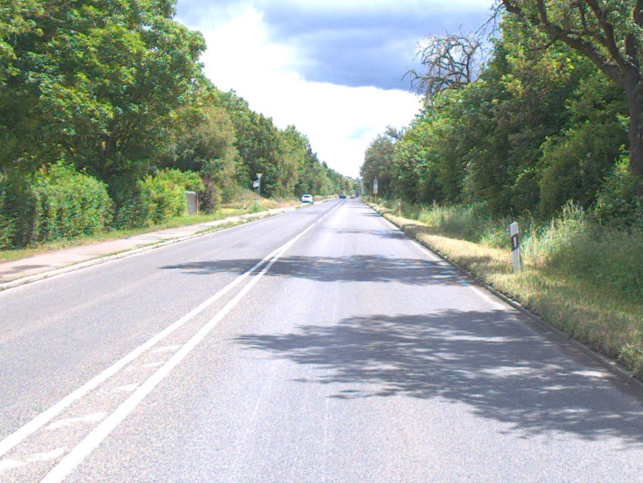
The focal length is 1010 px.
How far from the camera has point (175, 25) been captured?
43.2 meters

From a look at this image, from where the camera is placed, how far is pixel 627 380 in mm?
8631

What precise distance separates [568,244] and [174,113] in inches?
1271

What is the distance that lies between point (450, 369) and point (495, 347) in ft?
5.32

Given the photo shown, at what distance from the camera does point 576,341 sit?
10.8 meters

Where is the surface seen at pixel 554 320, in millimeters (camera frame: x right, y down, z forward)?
(2793, 908, 12107)

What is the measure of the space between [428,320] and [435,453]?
685cm

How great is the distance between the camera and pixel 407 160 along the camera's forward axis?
247 ft

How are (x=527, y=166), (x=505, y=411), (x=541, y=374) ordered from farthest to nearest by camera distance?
1. (x=527, y=166)
2. (x=541, y=374)
3. (x=505, y=411)

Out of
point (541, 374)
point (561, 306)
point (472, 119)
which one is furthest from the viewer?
point (472, 119)

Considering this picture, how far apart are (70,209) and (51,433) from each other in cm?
3049

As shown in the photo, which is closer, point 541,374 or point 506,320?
point 541,374

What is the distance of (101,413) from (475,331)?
573cm

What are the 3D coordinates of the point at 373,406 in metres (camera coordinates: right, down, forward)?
(0.39, 1.17, 7.60)

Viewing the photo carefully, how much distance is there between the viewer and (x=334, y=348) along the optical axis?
10.5m

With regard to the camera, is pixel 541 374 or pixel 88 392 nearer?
pixel 88 392

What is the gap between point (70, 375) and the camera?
901cm

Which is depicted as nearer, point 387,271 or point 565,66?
point 387,271

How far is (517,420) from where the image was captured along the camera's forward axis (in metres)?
7.17

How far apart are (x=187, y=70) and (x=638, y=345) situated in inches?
1426

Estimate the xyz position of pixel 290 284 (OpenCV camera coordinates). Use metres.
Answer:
(-0.55, 0.71, 17.86)

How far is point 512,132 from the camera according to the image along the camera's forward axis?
1472 inches

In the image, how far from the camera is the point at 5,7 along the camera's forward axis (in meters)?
20.9
